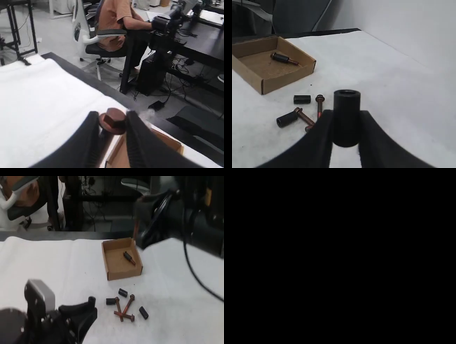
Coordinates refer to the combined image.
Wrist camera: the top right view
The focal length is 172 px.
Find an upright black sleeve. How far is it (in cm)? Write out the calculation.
Location: (346, 119)
Edge pixels: (346, 147), (347, 89)
Size in the image = √((347 - 346)² + (147 - 89)²) = 58 px
Actual size ≈ 3.6 cm
Distance = focal length × actual size / size in the image = 172 × 3.6 / 58 = 10.7 cm
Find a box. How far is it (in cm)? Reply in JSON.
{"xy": [253, 84], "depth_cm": 35.9}
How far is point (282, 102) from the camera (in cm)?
35.4
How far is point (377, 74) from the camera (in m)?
0.539
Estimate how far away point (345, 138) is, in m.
0.107
